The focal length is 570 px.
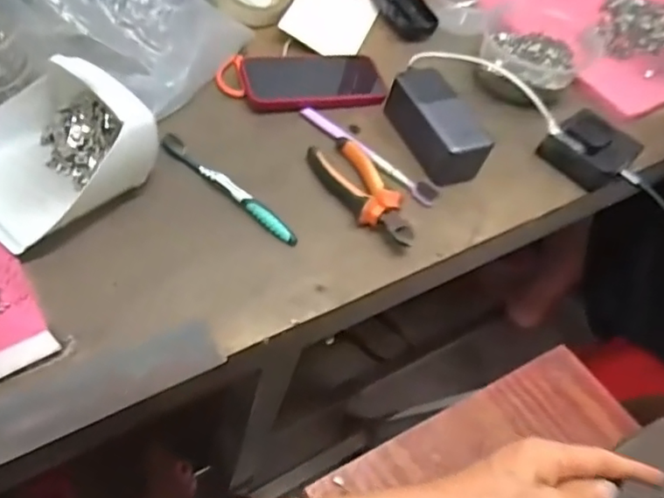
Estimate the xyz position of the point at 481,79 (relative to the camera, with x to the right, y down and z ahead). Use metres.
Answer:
(0.172, -0.203, 0.769)

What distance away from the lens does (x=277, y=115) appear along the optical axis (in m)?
0.67

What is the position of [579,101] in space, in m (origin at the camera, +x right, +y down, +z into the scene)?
(0.281, -0.170, 0.766)

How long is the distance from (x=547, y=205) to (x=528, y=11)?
282mm

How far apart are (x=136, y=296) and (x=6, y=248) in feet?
0.40

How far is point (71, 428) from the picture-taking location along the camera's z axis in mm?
402

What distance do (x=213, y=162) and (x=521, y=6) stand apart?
1.490ft

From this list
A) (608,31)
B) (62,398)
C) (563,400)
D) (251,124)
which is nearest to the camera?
(62,398)

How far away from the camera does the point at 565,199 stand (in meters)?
0.67

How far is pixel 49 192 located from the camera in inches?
20.73

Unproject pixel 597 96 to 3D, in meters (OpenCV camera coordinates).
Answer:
(0.301, -0.175, 0.769)

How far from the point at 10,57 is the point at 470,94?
52.3 centimetres

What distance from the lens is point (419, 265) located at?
1.935 ft

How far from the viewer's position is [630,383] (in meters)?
1.03

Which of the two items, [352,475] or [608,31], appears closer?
[352,475]

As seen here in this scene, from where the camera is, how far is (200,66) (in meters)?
0.66

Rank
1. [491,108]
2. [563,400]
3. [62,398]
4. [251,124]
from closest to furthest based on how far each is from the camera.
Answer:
[62,398] → [563,400] → [251,124] → [491,108]

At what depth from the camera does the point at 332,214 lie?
0.59 metres

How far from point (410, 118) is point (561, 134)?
16.1 centimetres

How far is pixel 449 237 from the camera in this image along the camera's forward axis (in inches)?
24.06

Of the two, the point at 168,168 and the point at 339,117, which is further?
the point at 339,117

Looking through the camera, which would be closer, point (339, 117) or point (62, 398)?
point (62, 398)

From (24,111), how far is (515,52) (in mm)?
585
